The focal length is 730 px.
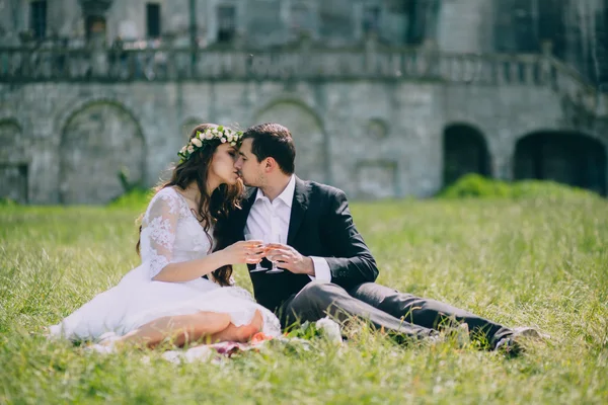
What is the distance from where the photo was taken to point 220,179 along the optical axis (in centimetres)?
614

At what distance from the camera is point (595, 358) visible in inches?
193

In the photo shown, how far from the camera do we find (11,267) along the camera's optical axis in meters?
7.89

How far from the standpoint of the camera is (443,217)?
1584cm

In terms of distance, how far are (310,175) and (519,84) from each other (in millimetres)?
8142

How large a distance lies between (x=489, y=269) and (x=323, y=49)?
1683 centimetres

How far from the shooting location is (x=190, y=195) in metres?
6.17

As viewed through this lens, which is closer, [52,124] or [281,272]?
[281,272]

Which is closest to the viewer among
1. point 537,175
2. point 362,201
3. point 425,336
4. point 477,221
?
point 425,336

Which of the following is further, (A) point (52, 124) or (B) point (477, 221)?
(A) point (52, 124)

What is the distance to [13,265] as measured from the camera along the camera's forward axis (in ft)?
26.1

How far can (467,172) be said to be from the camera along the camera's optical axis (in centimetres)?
2772

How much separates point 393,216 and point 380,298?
10885 mm

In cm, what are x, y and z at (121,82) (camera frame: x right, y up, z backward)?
(-603, 396, -2400)

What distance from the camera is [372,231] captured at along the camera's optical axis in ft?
44.1

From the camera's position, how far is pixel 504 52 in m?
27.9

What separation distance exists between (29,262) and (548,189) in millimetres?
17736

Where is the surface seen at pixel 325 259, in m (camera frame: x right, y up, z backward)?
(0.17, -0.45, -5.77)

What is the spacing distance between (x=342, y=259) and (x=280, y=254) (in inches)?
23.4

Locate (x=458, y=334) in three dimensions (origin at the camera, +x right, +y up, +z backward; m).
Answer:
(1.07, -0.92, -5.06)

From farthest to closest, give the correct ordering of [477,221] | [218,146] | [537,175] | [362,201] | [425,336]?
1. [537,175]
2. [362,201]
3. [477,221]
4. [218,146]
5. [425,336]

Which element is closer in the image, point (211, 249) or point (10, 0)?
point (211, 249)

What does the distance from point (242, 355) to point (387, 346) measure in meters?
0.98
